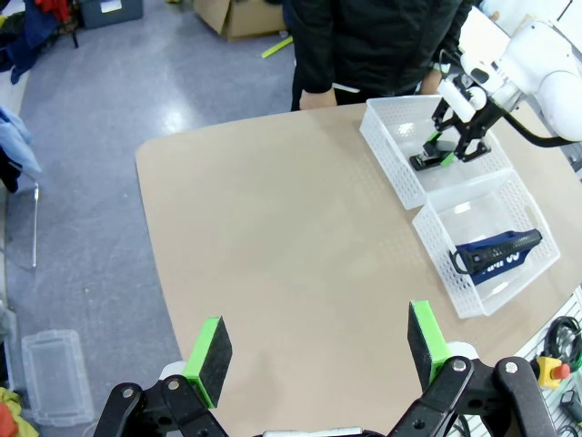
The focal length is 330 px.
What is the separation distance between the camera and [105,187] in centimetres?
143.7

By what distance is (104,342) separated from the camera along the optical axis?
1.13 m

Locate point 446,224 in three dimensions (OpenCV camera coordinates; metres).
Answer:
(0.287, 0.001, 0.573)

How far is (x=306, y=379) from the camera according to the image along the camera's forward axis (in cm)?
41.6

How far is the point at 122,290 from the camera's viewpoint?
1.24 m

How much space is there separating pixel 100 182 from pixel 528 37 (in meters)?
1.71

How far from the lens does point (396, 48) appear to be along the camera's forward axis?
2.126 ft

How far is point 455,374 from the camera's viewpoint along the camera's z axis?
8.7 cm

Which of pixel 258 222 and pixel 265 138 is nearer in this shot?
pixel 258 222

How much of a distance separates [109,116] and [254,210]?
63.06 inches

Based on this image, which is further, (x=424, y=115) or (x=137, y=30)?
(x=137, y=30)

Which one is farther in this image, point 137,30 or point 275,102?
point 137,30

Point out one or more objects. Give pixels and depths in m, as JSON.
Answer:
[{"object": "bare worktop", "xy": [291, 237], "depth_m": 0.505}]

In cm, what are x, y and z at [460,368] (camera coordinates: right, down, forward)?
(5.3, 4.6, 8.9)

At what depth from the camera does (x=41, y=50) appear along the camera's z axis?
5.878 ft

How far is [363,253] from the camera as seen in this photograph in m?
0.52

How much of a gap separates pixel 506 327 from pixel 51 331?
5.107ft

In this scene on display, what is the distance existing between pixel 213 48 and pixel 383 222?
2.03 m
